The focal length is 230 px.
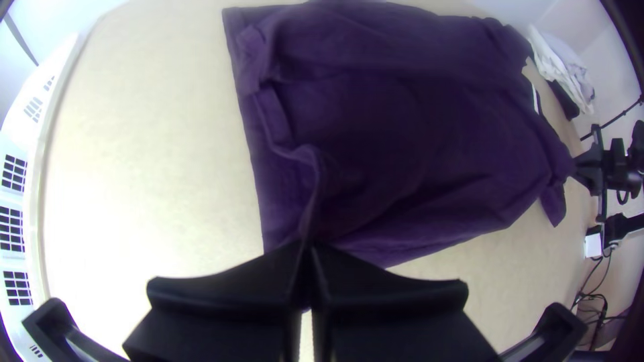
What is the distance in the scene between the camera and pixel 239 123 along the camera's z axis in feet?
0.548

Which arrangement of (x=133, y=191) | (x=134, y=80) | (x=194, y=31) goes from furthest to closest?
1. (x=194, y=31)
2. (x=134, y=80)
3. (x=133, y=191)

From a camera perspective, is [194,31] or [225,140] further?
[194,31]

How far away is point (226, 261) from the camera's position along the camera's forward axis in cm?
14.1

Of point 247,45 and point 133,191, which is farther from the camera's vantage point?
point 247,45

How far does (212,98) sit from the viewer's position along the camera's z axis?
17.0cm

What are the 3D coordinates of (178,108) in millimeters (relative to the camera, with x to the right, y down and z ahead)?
(-106, -65, 165)

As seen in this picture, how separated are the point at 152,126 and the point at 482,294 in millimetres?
334

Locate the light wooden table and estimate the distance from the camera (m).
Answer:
(147, 167), 0.149 m

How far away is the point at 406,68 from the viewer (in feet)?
0.633

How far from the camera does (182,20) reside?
7.67 inches

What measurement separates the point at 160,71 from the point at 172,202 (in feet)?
0.443

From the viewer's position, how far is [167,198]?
0.479 feet

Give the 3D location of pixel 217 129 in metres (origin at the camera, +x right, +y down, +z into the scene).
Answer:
(-0.067, -0.043, 0.164)

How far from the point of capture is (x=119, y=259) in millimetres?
128

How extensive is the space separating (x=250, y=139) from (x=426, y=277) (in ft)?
0.562

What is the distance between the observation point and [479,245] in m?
0.166

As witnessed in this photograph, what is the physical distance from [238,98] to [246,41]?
0.065 meters
